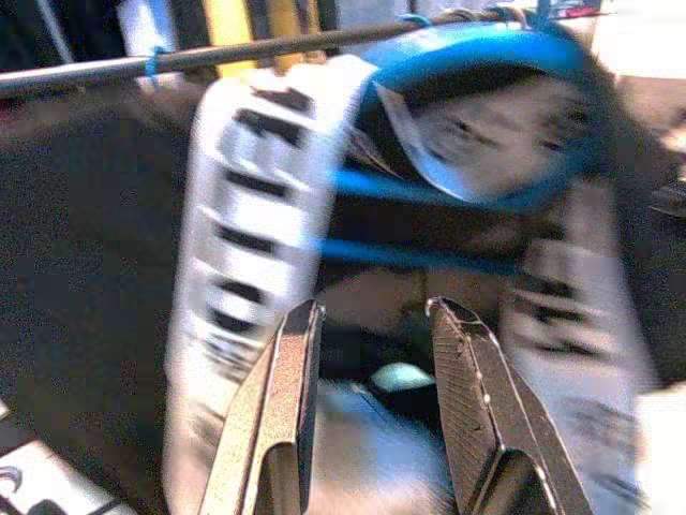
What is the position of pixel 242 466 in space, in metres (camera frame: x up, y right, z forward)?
(-0.032, -0.016, 0.065)

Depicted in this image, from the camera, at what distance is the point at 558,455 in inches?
2.62

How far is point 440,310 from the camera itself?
104mm

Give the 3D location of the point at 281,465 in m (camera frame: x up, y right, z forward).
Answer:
(-0.033, -0.010, 0.068)

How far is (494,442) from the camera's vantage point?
7.0 centimetres

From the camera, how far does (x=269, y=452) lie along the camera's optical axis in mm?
68

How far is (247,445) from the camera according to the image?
0.223ft

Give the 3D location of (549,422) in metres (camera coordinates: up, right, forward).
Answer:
(-0.028, 0.033, 0.072)

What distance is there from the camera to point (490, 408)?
74mm

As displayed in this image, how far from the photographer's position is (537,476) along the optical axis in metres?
0.065

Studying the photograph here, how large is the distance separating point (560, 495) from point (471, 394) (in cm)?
2.2

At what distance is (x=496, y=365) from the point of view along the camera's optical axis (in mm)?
81

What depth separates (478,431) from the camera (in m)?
0.075
